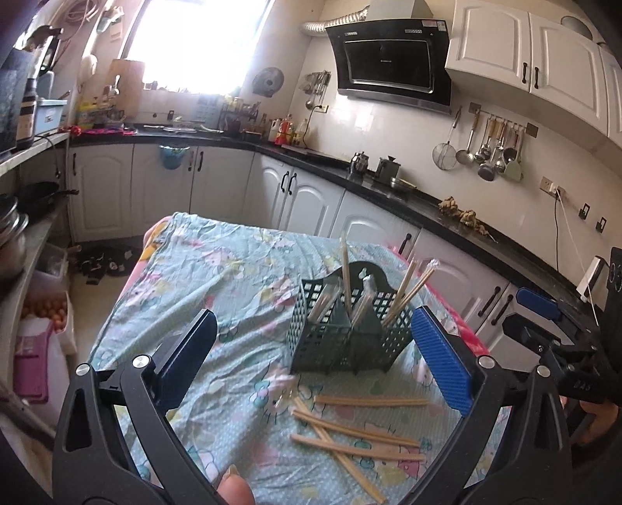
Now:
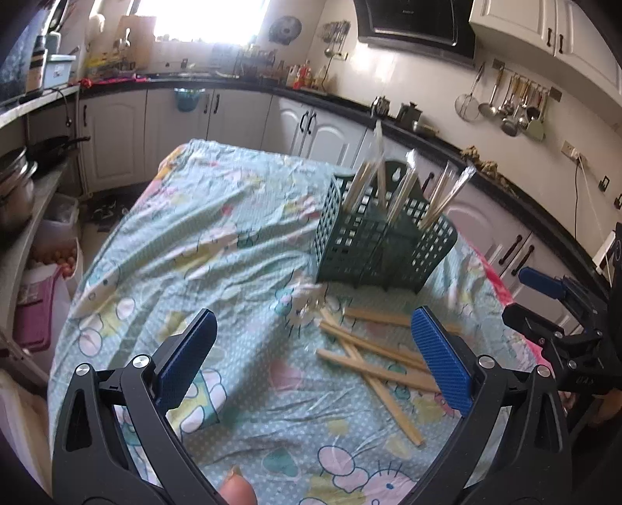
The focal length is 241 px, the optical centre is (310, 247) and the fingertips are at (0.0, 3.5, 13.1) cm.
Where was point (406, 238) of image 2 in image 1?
[369, 334]
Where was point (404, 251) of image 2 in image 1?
[369, 343]
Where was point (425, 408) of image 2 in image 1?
[388, 473]
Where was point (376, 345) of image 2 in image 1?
[343, 426]
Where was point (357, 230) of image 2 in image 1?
[322, 335]
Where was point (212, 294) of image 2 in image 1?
[200, 387]
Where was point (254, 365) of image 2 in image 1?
[239, 449]
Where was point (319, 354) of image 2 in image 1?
[292, 438]
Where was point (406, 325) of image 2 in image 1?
[372, 404]
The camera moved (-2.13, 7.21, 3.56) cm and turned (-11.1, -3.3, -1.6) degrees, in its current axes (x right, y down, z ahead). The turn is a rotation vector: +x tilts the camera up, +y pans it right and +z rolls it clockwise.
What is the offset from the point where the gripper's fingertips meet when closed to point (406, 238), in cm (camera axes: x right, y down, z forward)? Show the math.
Same point in image 1: (369, 334)
Lens distortion: too large to triangulate
Depth ≈ 27.5 cm
Right of the camera ≈ 11.6 cm
Down from the camera ≈ -1.1 cm
Offset = (right, down, depth) - fingertips = (11.6, -1.1, 27.5) - (0.0, 3.5, 13.1) = (11.6, -4.6, 14.4) cm
Between the fingers? no
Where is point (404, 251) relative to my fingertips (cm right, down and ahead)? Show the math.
Same point in image 1: (369, 343)
Lens distortion: too large to triangulate
Depth ≈ 28.9 cm
Right of the camera ≈ 11.9 cm
Down from the camera ≈ 0.4 cm
Offset = (right, down, depth) - fingertips = (11.9, 0.4, 28.9) - (0.0, 3.5, 13.1) = (11.9, -3.1, 15.8) cm
Between the fingers? no
